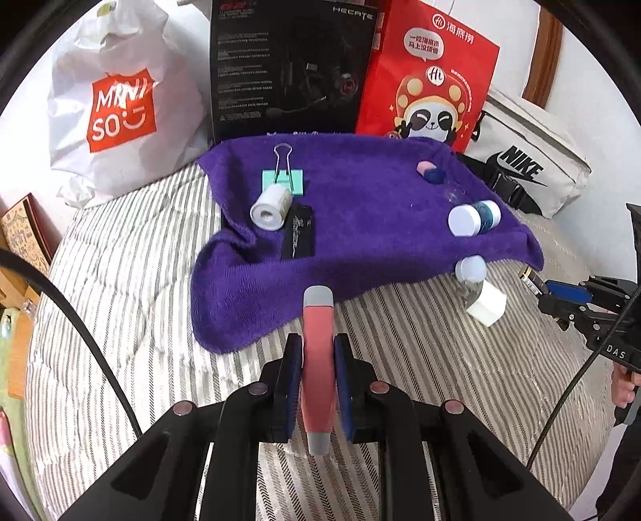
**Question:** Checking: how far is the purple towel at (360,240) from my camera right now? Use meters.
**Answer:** It's roughly 0.211 meters from the lens.

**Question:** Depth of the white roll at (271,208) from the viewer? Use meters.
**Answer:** The white roll at (271,208) sits about 0.189 meters away.

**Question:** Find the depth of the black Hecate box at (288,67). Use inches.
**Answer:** Its depth is about 8.8 inches.

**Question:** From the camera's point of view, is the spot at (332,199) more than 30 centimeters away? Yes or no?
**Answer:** no

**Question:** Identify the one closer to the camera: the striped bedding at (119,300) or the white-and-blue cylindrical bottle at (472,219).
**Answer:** The striped bedding, I think.

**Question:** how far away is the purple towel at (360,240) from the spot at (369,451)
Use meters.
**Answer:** Around 0.165 meters.

